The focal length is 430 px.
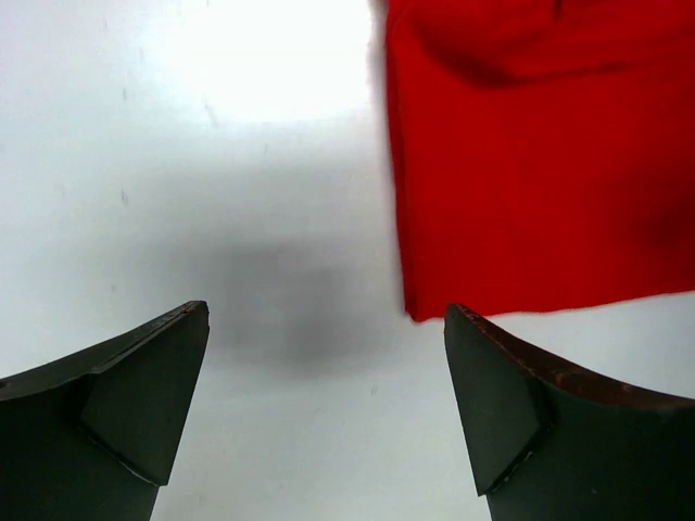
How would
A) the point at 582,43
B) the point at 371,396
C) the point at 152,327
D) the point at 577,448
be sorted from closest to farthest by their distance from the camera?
the point at 577,448, the point at 152,327, the point at 582,43, the point at 371,396

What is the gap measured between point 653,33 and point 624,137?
52mm

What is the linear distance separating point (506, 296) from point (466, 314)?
0.469 feet

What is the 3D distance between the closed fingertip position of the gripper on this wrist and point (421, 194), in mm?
108

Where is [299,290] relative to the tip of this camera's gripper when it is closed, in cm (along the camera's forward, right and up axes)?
(10.5, -1.8, 0.1)

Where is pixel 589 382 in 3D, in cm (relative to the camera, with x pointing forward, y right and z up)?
(7.9, 4.7, -2.2)

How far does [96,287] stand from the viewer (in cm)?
23.8

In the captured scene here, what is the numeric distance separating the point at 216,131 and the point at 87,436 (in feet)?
0.571

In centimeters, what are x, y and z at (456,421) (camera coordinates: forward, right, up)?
(30.2, 8.4, -11.2)

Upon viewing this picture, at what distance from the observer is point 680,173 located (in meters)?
0.246

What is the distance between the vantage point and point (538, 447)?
0.079 meters

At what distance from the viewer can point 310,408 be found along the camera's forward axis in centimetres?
28.2

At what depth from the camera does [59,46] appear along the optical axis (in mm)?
199

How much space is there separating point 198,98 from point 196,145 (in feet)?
0.078

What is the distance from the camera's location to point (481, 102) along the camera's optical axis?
21.8cm

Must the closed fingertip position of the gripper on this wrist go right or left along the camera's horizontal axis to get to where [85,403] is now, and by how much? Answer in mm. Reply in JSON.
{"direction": "left", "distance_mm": 43}

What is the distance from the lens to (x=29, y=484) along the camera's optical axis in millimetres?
68

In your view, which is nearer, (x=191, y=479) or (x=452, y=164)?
(x=452, y=164)

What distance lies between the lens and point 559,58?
0.713 ft

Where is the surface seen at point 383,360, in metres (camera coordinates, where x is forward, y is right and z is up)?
(0.278, 0.029, -0.063)

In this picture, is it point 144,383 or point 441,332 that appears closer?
point 144,383

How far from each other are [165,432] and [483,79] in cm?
21.1

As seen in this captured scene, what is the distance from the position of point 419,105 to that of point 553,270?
131mm

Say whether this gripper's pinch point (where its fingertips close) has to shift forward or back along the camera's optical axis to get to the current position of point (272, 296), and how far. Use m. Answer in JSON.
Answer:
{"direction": "forward", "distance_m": 0.104}

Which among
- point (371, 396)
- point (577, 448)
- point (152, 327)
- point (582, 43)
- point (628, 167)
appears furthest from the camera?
point (371, 396)

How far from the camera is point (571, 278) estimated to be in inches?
10.28

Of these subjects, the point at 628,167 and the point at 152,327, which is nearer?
the point at 152,327
